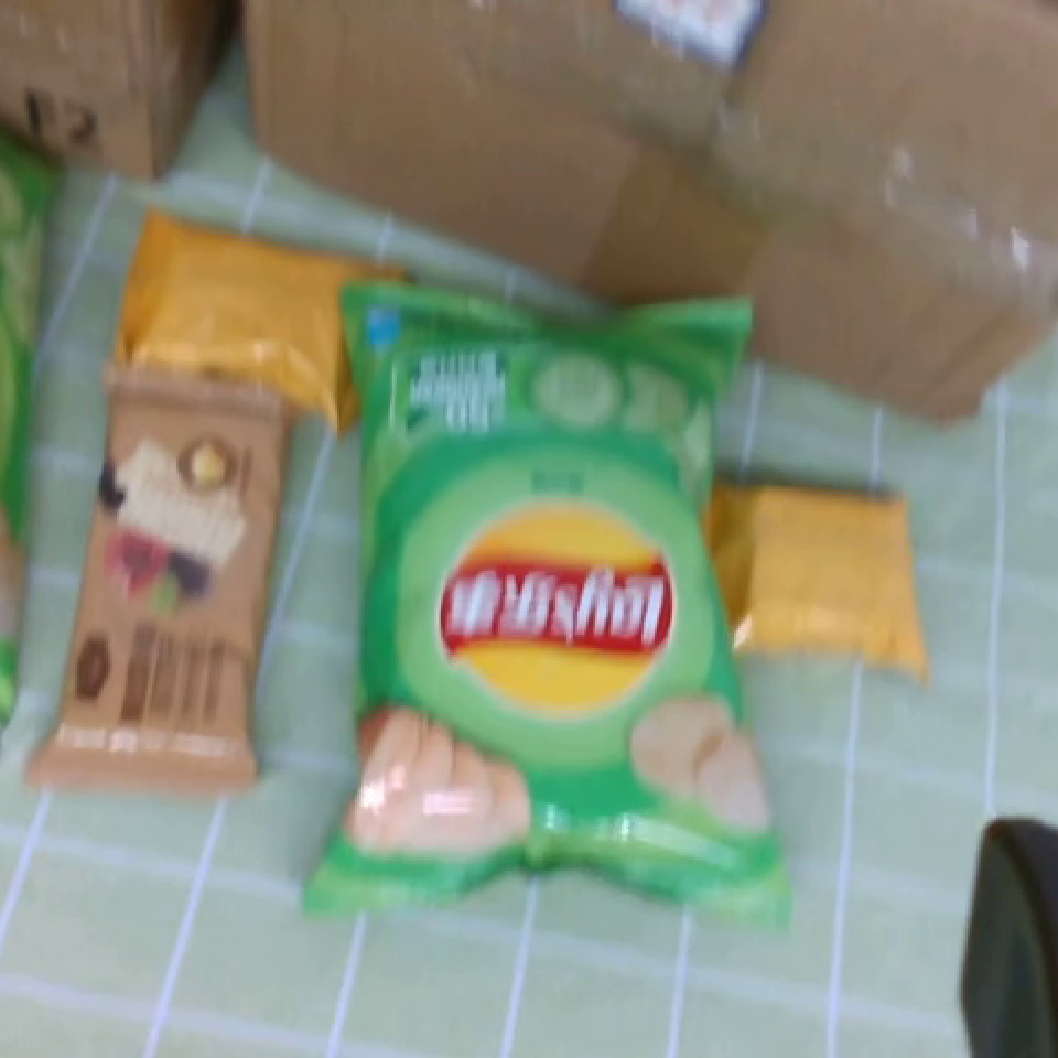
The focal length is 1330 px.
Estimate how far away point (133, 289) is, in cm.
43.5
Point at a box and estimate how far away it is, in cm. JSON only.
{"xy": [915, 175], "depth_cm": 36.7}
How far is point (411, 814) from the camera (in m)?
0.363
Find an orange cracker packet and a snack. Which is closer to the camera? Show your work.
Orange cracker packet: at (814, 563), depth: about 43.4 cm
Snack: at (554, 721), depth: about 37.0 cm
Comparison: 37.0 < 43.4
Closer to the camera: snack
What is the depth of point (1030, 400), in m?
0.511
